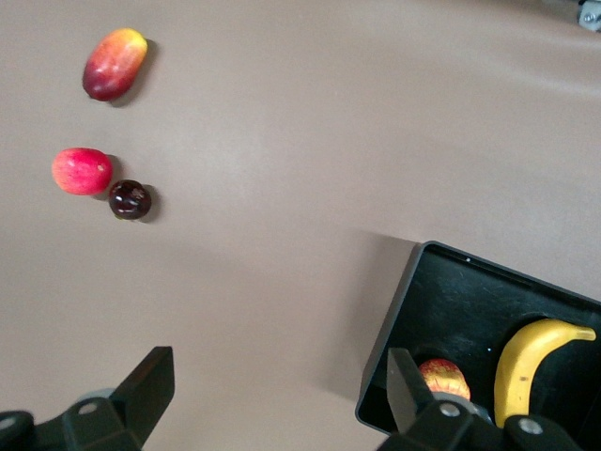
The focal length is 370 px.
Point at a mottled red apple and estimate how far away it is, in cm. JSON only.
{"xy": [82, 169], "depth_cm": 53.2}
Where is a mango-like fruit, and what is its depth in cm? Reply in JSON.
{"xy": [115, 60], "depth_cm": 53.0}
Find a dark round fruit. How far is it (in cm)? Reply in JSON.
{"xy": [130, 201], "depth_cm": 53.8}
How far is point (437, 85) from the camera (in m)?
0.511
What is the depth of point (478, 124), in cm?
50.6
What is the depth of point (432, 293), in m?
0.522
